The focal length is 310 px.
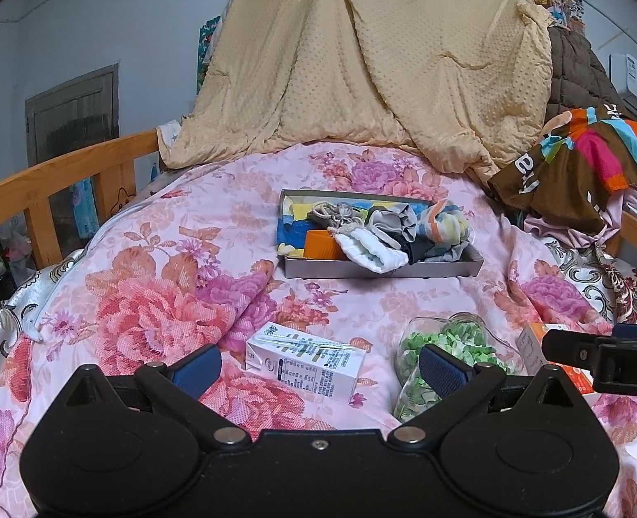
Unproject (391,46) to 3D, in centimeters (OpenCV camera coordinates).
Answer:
(24.6, -72.6, 84.4)

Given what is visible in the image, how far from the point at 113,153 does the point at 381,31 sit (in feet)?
3.004

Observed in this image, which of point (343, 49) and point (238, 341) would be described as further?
point (343, 49)

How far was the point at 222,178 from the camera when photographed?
22.04 inches

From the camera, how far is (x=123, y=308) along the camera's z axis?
25.3cm

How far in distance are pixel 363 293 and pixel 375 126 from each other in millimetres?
546

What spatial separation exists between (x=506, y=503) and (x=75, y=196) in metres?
1.941

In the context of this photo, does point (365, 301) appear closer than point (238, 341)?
No

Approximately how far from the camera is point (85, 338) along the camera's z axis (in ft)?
0.679

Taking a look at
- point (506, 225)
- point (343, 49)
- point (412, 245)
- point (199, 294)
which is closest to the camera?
point (199, 294)

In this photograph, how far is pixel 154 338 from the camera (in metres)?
0.238

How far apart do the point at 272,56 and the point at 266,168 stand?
55.4 centimetres

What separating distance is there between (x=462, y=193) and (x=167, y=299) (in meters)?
0.716

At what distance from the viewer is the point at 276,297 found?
397mm

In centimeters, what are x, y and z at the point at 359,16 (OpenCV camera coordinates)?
(14.2, -84.9, 82.1)

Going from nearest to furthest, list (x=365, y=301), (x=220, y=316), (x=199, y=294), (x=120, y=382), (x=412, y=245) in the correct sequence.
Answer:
(x=120, y=382), (x=220, y=316), (x=199, y=294), (x=365, y=301), (x=412, y=245)

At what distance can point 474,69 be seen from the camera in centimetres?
81.6

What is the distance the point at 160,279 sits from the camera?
29.6 cm

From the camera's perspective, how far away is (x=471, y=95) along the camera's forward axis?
827 millimetres

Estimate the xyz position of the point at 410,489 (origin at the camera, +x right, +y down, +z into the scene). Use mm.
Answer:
(17, 41, 42)

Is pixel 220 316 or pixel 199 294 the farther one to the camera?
pixel 199 294

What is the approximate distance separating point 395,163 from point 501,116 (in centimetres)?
39.0

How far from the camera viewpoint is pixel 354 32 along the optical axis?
33.45 inches
